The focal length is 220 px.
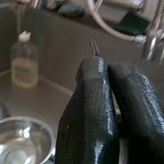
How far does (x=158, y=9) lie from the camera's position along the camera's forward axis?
0.33 meters

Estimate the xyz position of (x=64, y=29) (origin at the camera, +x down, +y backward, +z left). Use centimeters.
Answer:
(-14.1, -56.8, 4.7)

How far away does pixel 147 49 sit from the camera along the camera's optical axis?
13.85 inches

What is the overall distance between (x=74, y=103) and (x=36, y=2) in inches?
14.35

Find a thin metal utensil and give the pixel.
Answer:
(93, 47)

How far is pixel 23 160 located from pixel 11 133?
0.07 m

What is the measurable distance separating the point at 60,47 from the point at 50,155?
0.29 m

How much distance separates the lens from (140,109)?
63mm

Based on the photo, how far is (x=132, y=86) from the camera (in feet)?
0.23

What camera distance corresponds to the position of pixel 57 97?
0.63m

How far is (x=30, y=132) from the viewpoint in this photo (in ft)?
1.60

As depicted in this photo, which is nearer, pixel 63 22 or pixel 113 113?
pixel 113 113

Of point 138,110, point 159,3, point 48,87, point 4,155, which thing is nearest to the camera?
point 138,110

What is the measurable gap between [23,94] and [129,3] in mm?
380

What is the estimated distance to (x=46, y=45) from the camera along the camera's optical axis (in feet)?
2.06

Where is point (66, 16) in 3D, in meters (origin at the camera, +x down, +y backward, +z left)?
(-0.175, -0.556, 0.042)

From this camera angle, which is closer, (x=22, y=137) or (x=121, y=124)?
(x=121, y=124)

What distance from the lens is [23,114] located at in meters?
0.56
